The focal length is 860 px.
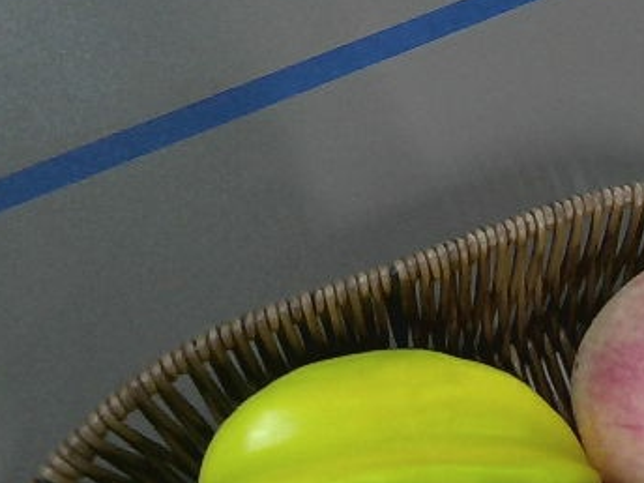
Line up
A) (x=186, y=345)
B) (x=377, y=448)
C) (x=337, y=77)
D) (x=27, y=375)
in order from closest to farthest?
1. (x=377, y=448)
2. (x=186, y=345)
3. (x=27, y=375)
4. (x=337, y=77)

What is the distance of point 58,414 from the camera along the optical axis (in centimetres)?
26.5

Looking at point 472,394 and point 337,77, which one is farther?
point 337,77

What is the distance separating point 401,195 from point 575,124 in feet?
0.222

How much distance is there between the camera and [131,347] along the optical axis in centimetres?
27.0

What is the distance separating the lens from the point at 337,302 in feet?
0.776

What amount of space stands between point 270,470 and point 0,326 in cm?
10.6

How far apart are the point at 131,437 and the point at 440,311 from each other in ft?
0.300

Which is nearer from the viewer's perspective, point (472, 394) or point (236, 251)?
point (472, 394)

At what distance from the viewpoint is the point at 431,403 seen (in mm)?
220

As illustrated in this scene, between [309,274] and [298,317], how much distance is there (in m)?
0.044

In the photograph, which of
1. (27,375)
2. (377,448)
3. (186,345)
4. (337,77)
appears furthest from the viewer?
(337,77)

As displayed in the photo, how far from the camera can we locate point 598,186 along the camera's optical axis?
291 millimetres

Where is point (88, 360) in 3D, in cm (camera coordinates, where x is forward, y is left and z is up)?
(26.8, 7.0, -3.6)

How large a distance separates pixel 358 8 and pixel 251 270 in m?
0.097

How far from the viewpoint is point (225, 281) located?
0.902 feet

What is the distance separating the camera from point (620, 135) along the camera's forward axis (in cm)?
29.5

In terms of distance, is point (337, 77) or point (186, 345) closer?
point (186, 345)

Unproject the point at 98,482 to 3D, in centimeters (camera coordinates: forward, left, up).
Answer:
(23.2, 5.8, -6.2)

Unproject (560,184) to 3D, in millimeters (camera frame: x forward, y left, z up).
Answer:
(290, -81, 19)

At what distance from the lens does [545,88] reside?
0.969 feet

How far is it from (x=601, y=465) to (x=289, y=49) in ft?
0.531

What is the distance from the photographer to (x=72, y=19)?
283 millimetres
